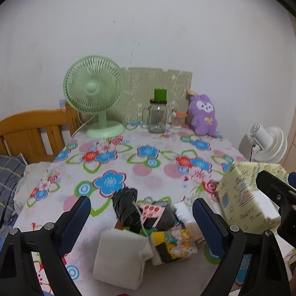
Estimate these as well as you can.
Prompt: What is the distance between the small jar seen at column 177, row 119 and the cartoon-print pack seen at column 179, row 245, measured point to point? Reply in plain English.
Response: The actual distance between the small jar seen at column 177, row 119 and the cartoon-print pack seen at column 179, row 245 is close to 0.549 m.

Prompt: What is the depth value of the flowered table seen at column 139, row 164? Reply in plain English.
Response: From the lens, the flowered table seen at column 139, row 164 is about 0.399 m away.

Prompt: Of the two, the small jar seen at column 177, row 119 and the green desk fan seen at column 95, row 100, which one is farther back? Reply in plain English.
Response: Measured from the camera, the farther of the small jar seen at column 177, row 119 and the green desk fan seen at column 95, row 100 is the small jar.

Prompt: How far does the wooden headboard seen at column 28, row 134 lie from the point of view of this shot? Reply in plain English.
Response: The wooden headboard seen at column 28, row 134 is at a depth of 0.626 m.

